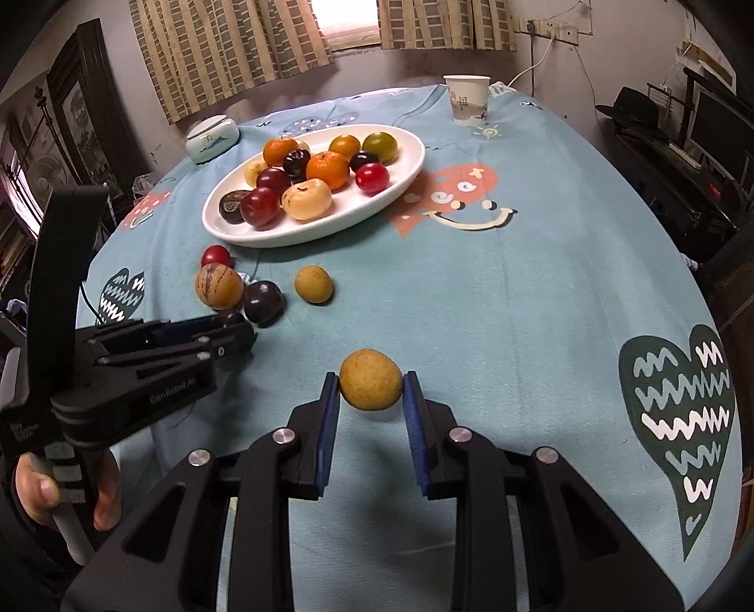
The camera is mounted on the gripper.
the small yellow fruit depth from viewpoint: 19 cm
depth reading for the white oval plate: 23 cm
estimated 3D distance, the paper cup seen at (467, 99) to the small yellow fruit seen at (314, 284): 37 cm
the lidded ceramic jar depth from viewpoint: 49 cm
